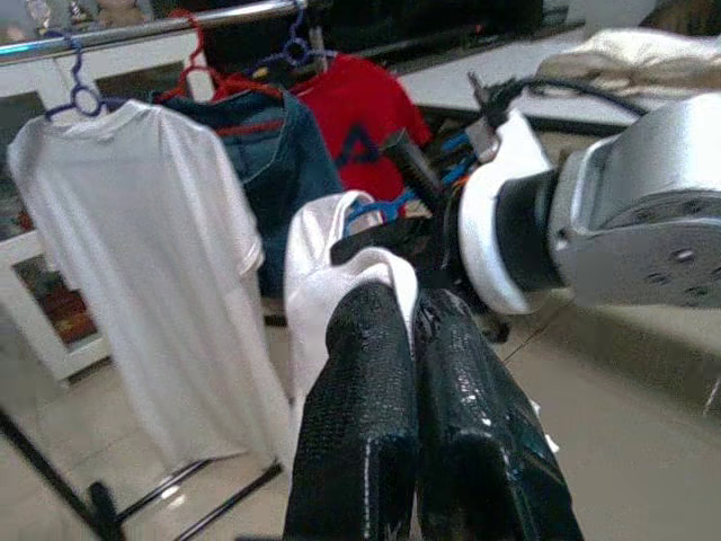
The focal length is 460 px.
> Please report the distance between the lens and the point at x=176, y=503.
0.969 meters
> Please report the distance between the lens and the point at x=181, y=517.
0.942 meters
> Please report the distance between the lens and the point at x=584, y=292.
0.183 meters
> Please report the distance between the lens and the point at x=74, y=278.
0.772 meters
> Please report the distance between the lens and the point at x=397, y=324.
0.075 meters
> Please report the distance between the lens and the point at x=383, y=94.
0.850 meters
